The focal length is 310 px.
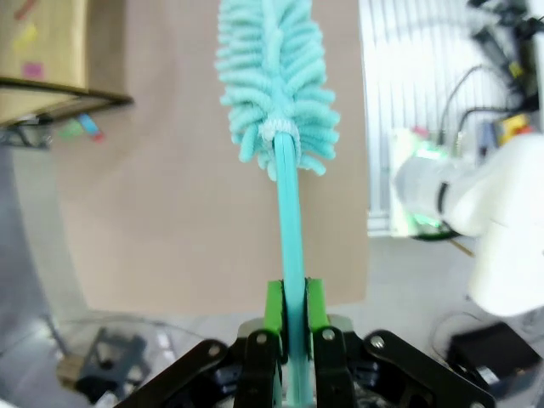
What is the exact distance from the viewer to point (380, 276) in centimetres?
149.6

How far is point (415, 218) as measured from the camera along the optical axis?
66.5cm

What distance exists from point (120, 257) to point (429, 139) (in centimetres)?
70.0

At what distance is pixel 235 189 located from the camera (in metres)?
0.519

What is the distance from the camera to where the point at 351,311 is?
1546 millimetres

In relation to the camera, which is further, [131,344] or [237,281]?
[131,344]

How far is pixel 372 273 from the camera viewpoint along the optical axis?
1.490 meters

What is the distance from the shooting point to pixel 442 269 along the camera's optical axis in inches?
58.95

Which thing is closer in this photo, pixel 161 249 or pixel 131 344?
pixel 161 249

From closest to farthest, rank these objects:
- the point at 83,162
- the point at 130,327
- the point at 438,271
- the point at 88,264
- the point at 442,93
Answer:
the point at 83,162
the point at 88,264
the point at 442,93
the point at 438,271
the point at 130,327

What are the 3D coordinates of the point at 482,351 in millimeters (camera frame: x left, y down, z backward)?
(-1210, 836, -1396)

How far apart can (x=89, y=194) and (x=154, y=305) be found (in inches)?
10.09

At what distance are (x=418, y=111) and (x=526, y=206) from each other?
39.7cm

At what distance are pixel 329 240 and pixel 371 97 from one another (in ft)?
1.063

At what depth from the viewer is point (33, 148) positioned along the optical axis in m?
1.309

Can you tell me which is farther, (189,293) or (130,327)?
(130,327)

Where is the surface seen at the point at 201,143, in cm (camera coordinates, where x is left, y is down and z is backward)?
(12.5, -11.0, -49.8)

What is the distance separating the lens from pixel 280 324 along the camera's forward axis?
0.115 metres

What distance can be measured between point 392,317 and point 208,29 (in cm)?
161.4

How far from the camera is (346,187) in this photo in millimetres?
523

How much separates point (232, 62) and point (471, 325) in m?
2.083

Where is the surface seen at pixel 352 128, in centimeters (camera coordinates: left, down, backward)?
(-12.7, -13.6, -49.8)

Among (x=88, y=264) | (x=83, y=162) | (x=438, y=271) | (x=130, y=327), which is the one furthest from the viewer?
(x=130, y=327)
